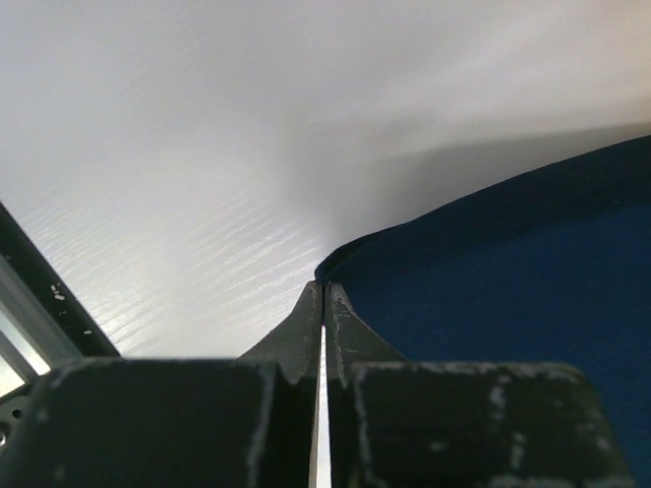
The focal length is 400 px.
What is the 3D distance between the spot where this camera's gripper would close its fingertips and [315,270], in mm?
44

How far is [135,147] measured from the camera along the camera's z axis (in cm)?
18.3

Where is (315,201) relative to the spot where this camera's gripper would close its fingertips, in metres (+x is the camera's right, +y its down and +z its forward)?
(-0.004, -0.039, 0.037)

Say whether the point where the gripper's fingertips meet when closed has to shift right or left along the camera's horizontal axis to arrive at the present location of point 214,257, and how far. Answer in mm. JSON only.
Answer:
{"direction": "left", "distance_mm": 56}

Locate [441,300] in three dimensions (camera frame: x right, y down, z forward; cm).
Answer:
(5.6, 2.7, 19.5)

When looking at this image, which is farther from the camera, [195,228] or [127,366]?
[195,228]

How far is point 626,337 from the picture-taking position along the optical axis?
19.4cm

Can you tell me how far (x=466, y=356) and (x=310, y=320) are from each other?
0.434 ft

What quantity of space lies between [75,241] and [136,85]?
84mm

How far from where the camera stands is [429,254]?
18.8 cm

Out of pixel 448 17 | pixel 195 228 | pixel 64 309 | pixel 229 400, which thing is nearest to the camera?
pixel 229 400

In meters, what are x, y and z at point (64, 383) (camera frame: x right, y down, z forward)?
(-0.022, 0.011, 0.031)

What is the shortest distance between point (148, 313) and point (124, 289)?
0.017 metres

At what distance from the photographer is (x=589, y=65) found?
0.551 feet

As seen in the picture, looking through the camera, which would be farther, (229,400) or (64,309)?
(64,309)

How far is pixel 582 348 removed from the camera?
0.651ft

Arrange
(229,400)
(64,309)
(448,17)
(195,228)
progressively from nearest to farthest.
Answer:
(229,400), (448,17), (195,228), (64,309)

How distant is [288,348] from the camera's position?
8.5 cm

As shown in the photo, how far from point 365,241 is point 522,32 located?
0.114 metres

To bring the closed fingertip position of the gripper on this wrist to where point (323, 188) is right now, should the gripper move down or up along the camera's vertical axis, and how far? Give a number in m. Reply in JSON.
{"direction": "up", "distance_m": 0.045}

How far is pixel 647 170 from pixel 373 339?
6.39 inches

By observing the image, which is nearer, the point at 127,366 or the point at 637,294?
the point at 127,366

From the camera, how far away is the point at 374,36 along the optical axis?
0.168m

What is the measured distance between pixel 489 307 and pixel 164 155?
17.6cm

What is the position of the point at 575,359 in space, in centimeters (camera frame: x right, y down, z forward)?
(12.9, 5.9, 20.1)

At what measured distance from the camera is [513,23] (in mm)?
165

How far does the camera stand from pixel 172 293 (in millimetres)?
202
